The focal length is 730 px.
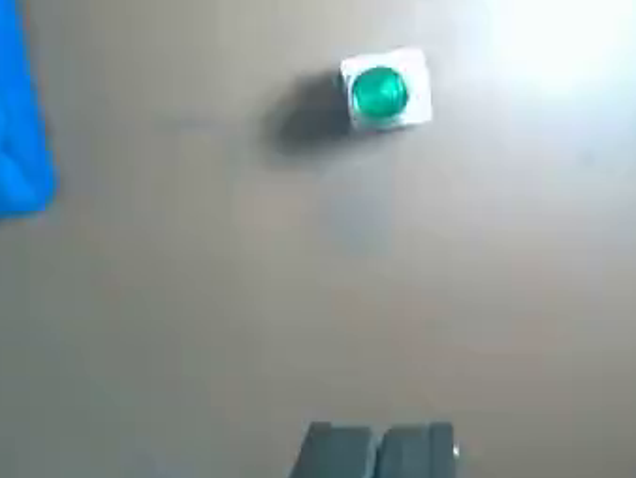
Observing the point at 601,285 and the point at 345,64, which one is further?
the point at 601,285

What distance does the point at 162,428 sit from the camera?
43.4 cm

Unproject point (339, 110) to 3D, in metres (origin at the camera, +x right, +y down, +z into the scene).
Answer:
(0.012, -0.066, 0.374)

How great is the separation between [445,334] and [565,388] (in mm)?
74

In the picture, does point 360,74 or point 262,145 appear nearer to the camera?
point 360,74

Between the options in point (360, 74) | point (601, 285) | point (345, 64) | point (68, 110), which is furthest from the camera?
point (68, 110)

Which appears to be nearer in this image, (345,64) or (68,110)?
(345,64)

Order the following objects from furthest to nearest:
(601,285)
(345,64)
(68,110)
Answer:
(68,110), (601,285), (345,64)

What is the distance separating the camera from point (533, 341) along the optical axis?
1.268ft

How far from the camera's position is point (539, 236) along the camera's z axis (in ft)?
1.222

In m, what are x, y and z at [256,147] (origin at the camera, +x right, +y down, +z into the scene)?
(-0.030, -0.047, 0.386)

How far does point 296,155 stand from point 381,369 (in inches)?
4.98

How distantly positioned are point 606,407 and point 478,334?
85 mm

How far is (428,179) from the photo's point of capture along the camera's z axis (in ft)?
1.230

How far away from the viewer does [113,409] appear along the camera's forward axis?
43.5 cm

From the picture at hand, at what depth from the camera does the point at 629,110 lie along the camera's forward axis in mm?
349

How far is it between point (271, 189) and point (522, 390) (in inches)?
6.92

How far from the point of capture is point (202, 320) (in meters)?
0.414

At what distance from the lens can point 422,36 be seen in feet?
1.175

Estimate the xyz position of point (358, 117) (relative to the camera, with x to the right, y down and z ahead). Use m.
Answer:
(0.018, -0.052, 0.316)

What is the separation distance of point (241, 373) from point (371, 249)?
0.103 metres

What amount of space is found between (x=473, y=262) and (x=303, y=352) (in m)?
0.106

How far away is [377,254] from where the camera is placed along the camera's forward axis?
389mm
